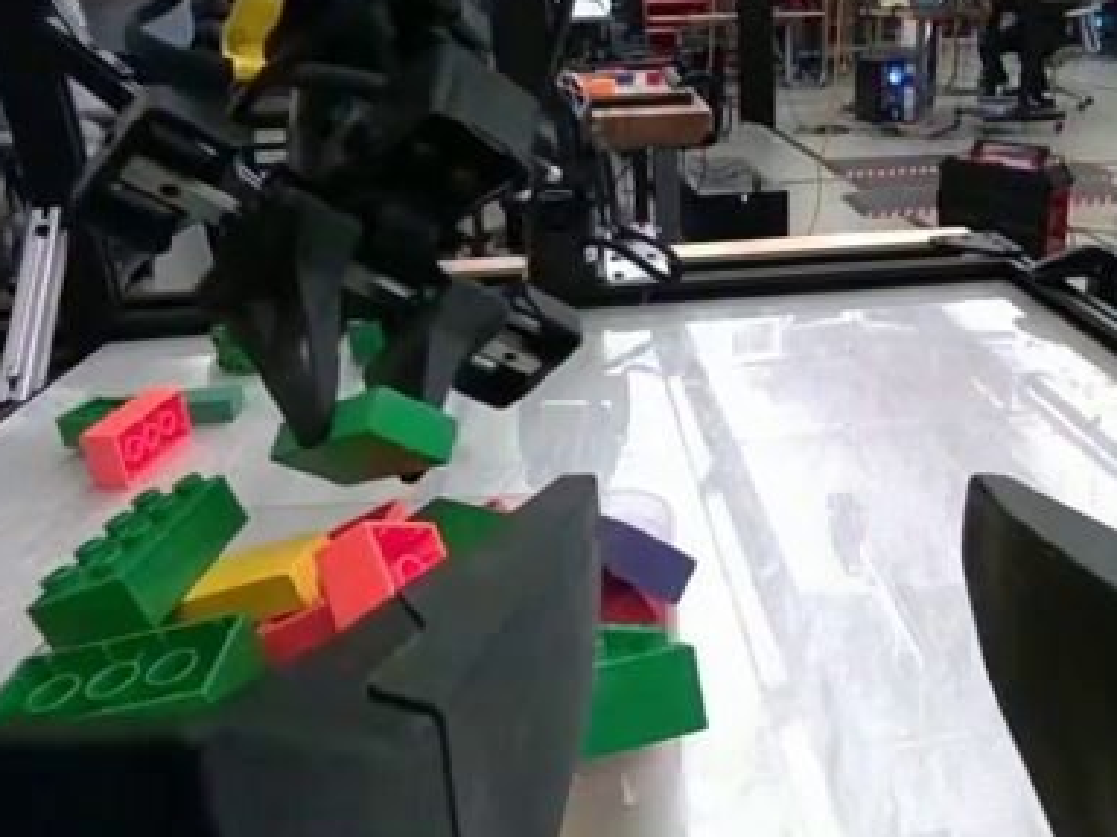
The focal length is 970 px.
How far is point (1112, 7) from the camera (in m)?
4.409
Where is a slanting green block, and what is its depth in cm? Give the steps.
Position in the image: (389, 433)
Opposite edges: (271, 452), (456, 421)
Apparent size = sqrt((456 - 271)**2 + (452 - 421)**2) = 188 px
Actual size ~ 5.8 cm
Distance from the camera = focal length * actual size / apparent size = 970 * 5.8 / 188 = 29.9 cm
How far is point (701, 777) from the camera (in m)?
0.305
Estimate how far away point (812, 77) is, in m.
4.676
